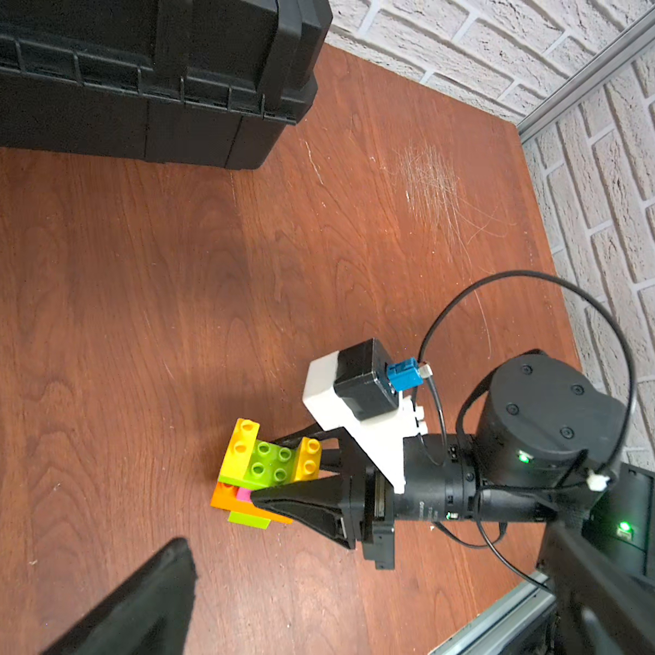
1. how far do the fingers have to go forward to get to the lime-green studded brick at column 272, row 462
Answer in inches. Just the number.
6.1
2. Which side of the fingers is the lime-green studded brick at column 272, row 462 on, and how far over, in inches? Just the number. Use signs: + is right.
-3.2
